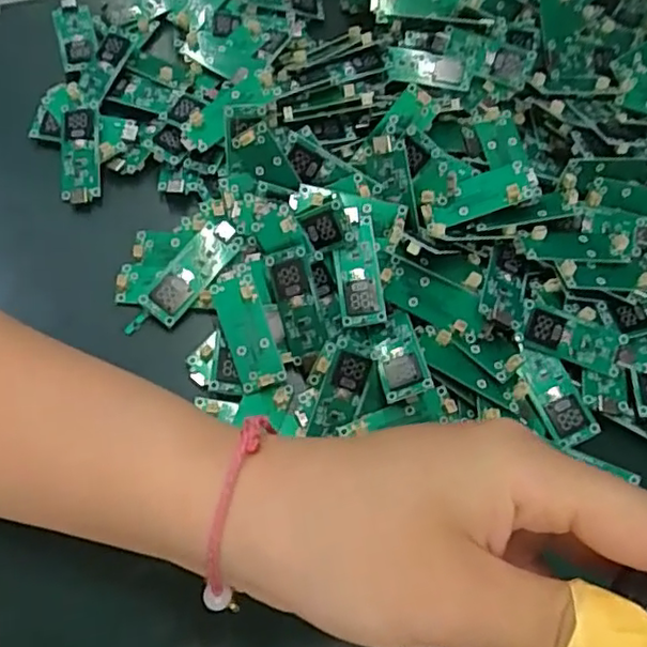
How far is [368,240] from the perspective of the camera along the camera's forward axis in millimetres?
282

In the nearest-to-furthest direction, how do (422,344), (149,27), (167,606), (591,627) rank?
(591,627), (167,606), (422,344), (149,27)

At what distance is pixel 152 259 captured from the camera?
0.967 feet

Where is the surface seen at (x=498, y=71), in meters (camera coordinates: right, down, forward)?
(0.088, -0.126, 0.331)

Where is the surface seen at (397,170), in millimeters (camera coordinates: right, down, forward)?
(32, -66, 284)

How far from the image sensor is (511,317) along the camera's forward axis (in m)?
0.268

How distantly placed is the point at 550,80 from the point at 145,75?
0.200 m

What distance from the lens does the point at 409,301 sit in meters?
0.278

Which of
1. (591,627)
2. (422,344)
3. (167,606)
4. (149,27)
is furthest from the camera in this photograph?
(149,27)

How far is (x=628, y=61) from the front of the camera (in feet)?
1.111

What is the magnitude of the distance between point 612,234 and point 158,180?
20.9 cm

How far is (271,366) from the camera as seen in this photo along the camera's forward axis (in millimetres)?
271

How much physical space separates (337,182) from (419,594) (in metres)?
0.190

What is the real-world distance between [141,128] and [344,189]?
108 millimetres

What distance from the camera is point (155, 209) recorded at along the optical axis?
31.3 centimetres

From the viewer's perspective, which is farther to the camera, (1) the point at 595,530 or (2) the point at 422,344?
(2) the point at 422,344

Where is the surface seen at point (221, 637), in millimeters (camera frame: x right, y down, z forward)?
(-36, 112, 234)

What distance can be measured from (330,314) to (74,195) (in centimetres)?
13.4

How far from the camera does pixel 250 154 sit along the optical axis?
290 mm

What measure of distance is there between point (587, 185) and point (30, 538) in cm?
27.2

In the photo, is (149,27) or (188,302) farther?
(149,27)

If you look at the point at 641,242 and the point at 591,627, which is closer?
the point at 591,627

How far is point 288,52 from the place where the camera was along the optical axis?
1.095 ft
